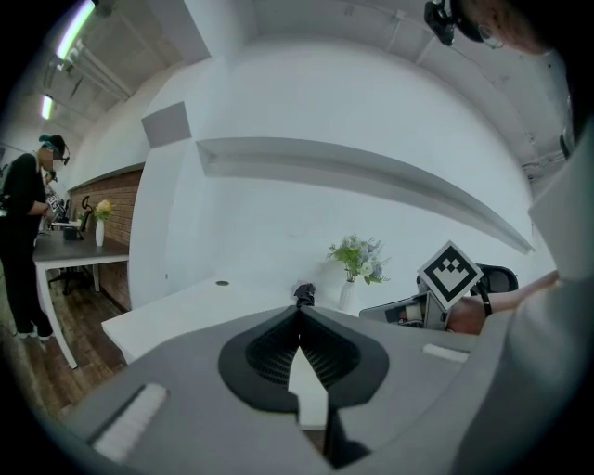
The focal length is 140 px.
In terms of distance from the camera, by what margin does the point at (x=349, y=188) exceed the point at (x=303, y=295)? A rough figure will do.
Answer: 162 millimetres.
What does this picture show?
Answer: It shows a fisheye view past a dark gripper toward a white table with a vase of flowers, with people working on either side of the room.
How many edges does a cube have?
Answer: A cube has twelve edges.
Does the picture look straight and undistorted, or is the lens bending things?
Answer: The lens bends things strongly, with a wide fisheye view and dark corners.
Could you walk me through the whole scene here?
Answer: A dark gripper reaches over a white table in a bright room with white walls, and a vase of flowers stands on the table. On the right, a person's arm is beside a device bearing a black-and-white square marker, and part of their head shows at the top. On the left, someone in dark clothes stands at another table with a vase of yellowish flowers, near a brick wall.
